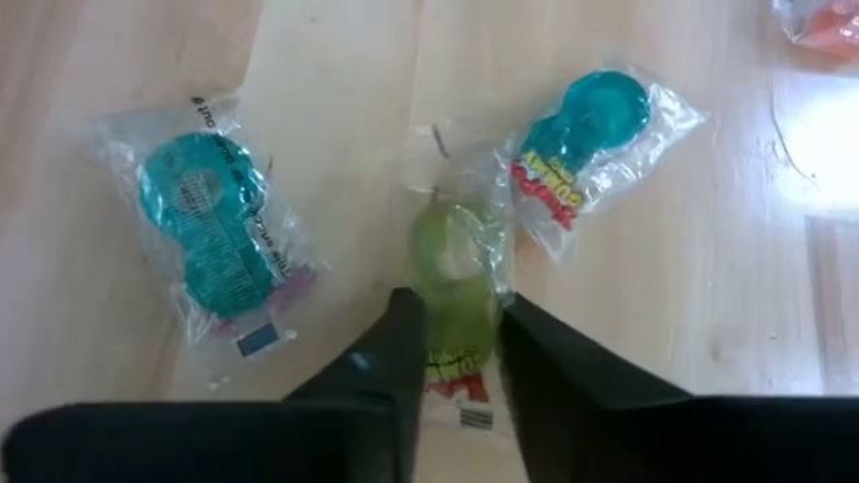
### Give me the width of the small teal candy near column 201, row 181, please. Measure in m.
0.021

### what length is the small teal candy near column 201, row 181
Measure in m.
0.043

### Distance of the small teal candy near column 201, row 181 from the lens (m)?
0.100

